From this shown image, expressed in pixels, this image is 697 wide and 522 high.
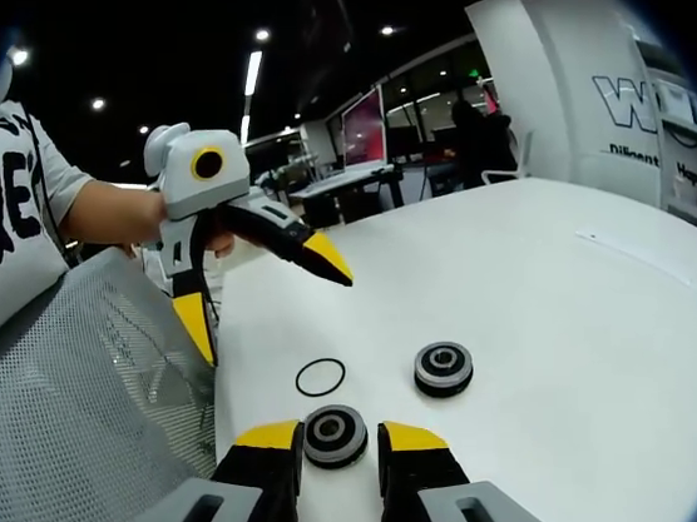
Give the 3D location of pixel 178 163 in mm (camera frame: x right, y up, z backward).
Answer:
(-124, 77, -159)

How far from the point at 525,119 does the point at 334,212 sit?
240.2cm

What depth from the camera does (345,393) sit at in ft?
0.596

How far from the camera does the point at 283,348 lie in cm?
25.1

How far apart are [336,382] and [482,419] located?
11.5cm

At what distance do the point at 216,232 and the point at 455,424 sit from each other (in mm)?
257

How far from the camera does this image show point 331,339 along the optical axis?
0.816 feet

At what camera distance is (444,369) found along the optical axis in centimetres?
15.7

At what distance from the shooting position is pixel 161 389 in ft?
0.571

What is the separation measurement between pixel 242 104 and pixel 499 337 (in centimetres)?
435.7

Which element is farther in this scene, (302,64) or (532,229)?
(302,64)

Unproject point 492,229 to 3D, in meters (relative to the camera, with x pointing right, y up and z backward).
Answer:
(0.256, 0.062, -0.425)

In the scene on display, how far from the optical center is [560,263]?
0.271 m

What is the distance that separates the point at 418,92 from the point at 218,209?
14.282 feet

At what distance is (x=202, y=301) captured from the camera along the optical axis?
0.482 ft

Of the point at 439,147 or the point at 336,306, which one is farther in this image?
the point at 439,147

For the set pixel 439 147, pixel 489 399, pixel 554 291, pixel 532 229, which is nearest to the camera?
pixel 489 399

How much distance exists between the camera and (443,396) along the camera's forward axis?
0.500ft

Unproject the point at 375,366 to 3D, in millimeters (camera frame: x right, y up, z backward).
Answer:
(22, -85, -203)

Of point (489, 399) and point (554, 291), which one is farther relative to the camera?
point (554, 291)

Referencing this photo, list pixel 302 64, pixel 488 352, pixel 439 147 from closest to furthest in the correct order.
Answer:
1. pixel 488 352
2. pixel 439 147
3. pixel 302 64

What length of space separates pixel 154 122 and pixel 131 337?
3.947 m

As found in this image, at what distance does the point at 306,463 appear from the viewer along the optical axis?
5.08 inches
